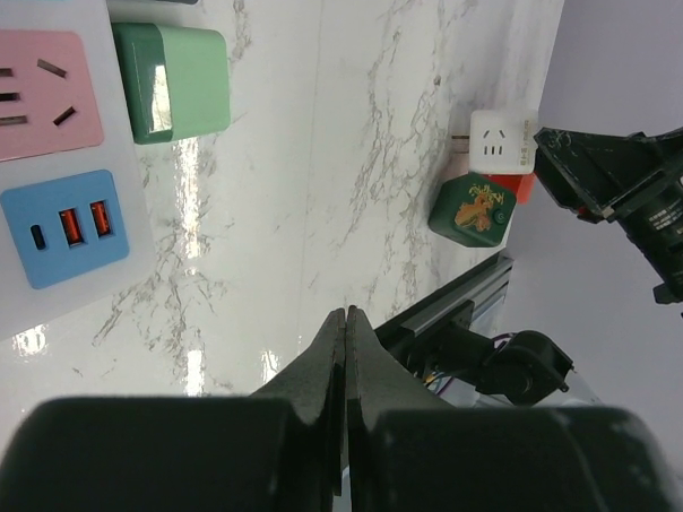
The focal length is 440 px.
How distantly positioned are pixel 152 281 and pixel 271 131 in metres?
0.103

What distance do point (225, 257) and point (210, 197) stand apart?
37mm

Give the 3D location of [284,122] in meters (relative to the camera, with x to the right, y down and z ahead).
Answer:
(-0.033, -0.076, 0.255)

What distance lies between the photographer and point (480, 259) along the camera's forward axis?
63.6 centimetres

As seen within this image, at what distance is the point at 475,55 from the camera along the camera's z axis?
429 mm

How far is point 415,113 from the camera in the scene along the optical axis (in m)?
0.371

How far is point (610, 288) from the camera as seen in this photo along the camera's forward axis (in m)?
0.715

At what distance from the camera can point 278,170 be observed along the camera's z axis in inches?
10.33

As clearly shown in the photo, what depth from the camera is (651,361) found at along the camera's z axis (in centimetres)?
70.2

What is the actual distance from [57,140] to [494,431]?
15.3 centimetres

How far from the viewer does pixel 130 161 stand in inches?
6.26

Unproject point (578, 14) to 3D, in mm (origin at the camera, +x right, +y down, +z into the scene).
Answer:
(352, -360, 650)

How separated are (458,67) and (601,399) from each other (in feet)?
2.160

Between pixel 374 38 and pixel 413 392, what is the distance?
0.278 m

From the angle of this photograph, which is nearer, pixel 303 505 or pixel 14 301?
pixel 303 505

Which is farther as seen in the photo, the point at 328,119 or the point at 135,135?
the point at 328,119

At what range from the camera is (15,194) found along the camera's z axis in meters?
0.133

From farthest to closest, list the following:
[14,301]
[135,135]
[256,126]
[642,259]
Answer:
[642,259] > [256,126] > [135,135] > [14,301]

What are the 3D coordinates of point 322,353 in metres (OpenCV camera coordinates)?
(-0.004, 0.023, 0.102)

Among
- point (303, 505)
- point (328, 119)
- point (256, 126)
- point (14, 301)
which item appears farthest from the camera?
point (328, 119)

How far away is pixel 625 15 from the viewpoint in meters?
0.618

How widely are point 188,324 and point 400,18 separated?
253 mm

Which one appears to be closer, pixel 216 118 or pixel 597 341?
pixel 216 118
